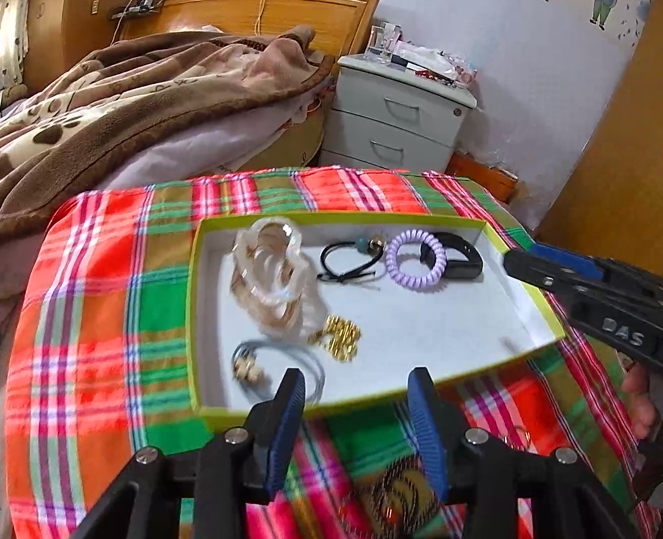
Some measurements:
Question: Tell me the distance from the camera to the plaid cloth at (92,312). Answer in centimeters. Answer in JSON.
Answer: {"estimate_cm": 17.7}

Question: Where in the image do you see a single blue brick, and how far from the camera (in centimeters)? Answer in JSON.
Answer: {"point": null, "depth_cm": null}

Question: Which one is more in the foreground, the point at (242,393) or the point at (371,335)? Answer in JSON.
Answer: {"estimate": "point at (242,393)"}

